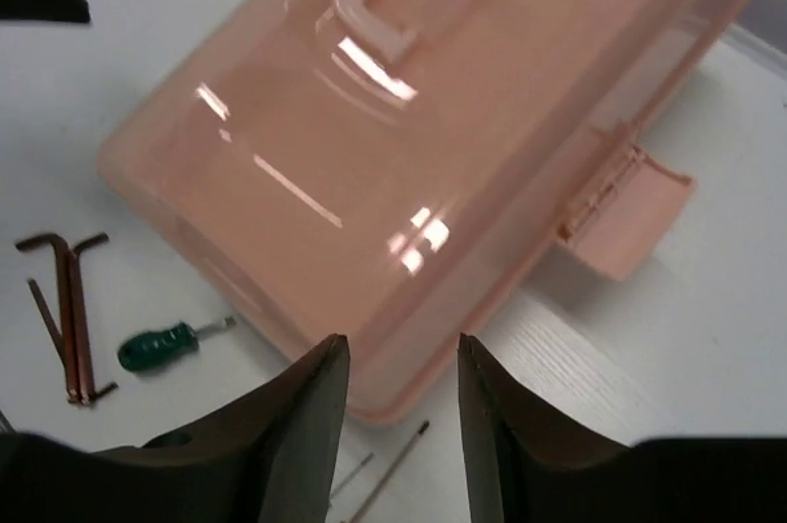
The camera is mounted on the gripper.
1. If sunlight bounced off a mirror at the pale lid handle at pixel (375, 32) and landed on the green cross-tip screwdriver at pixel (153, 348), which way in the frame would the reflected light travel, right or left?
left
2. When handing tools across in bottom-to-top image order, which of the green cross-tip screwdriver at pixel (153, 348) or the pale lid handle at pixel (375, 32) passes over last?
the pale lid handle
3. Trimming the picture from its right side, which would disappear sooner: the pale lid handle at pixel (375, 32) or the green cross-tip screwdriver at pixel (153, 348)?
the pale lid handle
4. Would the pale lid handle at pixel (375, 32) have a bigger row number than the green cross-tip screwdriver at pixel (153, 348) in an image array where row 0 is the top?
no
